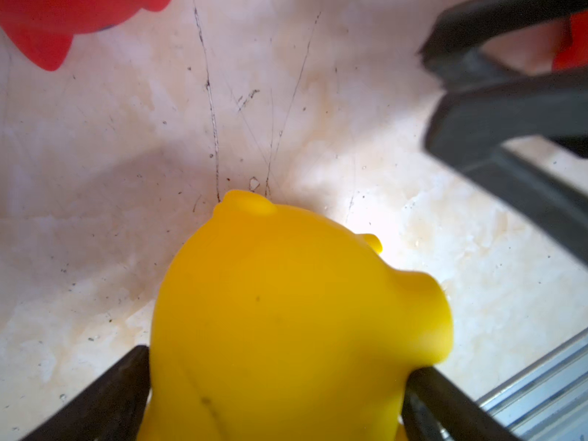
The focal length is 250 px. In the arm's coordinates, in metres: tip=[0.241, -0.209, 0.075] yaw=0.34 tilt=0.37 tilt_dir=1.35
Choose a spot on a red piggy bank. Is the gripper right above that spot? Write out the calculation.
Red piggy bank: at (24, 19)
Going straight down, the gripper lands at: (248, 285)
Offset right in the picture ≈ -0.076 m
Offset up in the picture ≈ 0.112 m
Picture right, in the arm's axes = (cos(yaw), sin(yaw)) = (cos(0.34), sin(0.34)) = (0.943, 0.333)
Picture up, in the arm's axes = (-sin(yaw), cos(yaw)) = (-0.333, 0.943)
Move = offset right · picture right + offset up · picture up = -0.076 · (0.943, 0.333) + 0.112 · (-0.333, 0.943) = (-0.109, 0.080) m
Goal = tip + move = (0.241, -0.209) + (-0.109, 0.080) = (0.132, -0.129) m
Distance to move = √((-0.109)² + 0.080²) = 0.135 m
Lined up (within 0.02 m)? 0.135 ≥ 0.02, so no
